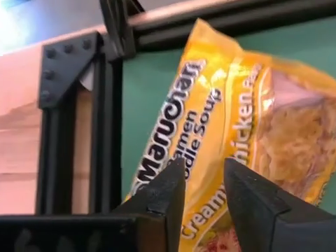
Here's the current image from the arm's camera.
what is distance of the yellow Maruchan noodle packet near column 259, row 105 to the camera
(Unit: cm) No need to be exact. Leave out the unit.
12
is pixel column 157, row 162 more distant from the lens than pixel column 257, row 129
Yes.
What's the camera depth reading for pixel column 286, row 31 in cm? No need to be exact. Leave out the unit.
16
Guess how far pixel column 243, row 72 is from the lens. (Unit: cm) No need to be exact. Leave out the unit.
13
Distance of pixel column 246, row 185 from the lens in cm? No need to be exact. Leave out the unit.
7
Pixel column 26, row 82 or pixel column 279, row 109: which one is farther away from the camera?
pixel column 26, row 82
